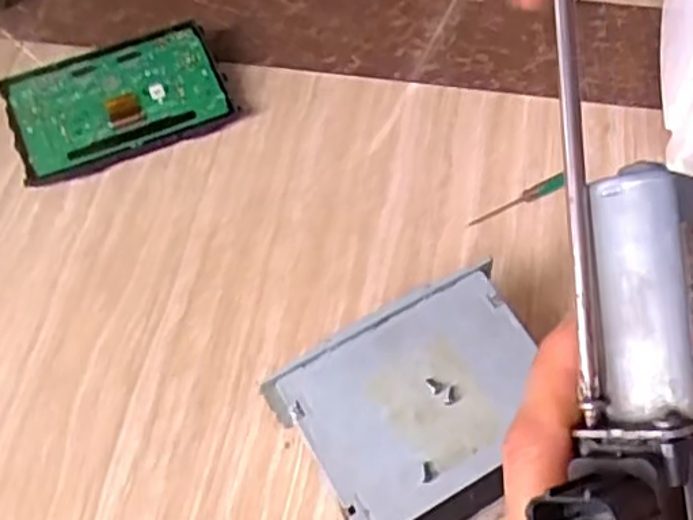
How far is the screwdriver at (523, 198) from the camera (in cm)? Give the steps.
Edge pixels: (468, 226), (566, 177)
Physical size across the view ≈ 10.0 cm
Apparent size = √((566 − 468)² + (226 − 177)²) = 110 px
Focal length ≈ 780 px
Distance from the camera = focal length × physical size ÷ apparent size = 780 × 10.0 ÷ 110 = 70.9 cm
